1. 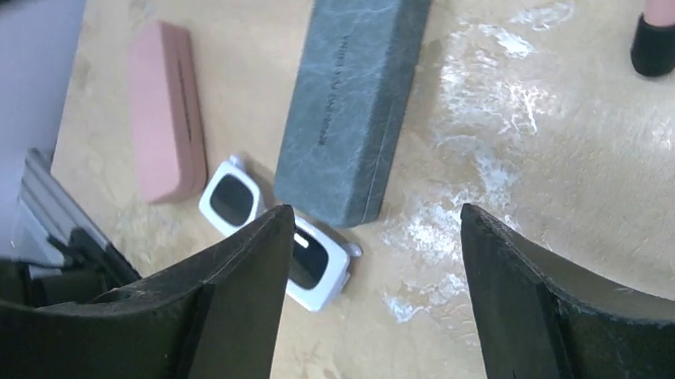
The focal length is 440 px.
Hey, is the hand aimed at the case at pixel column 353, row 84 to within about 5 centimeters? Yep.
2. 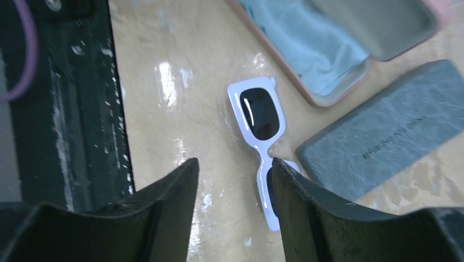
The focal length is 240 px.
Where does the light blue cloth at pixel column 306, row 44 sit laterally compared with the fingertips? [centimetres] Right: 7.2 centimeters.
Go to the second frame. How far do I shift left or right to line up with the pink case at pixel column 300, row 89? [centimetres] Right: 6.8 centimeters.
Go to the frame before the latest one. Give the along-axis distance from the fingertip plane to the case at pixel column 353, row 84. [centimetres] 12.4 centimeters.
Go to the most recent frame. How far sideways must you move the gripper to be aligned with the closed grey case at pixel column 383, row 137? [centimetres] Right: 13.3 centimeters.
